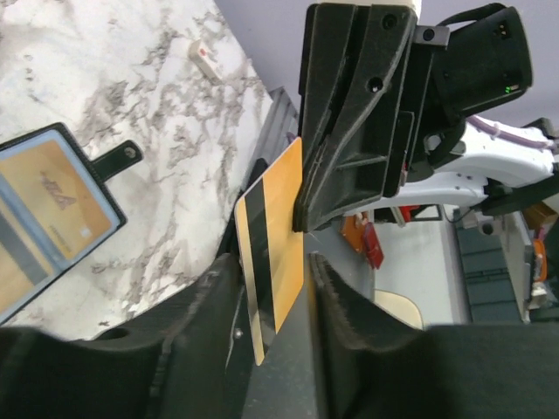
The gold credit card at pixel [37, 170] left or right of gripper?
left
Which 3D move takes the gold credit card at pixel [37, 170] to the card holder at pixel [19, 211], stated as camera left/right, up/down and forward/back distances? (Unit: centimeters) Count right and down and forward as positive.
[-0.1, 3.2, -1.7]
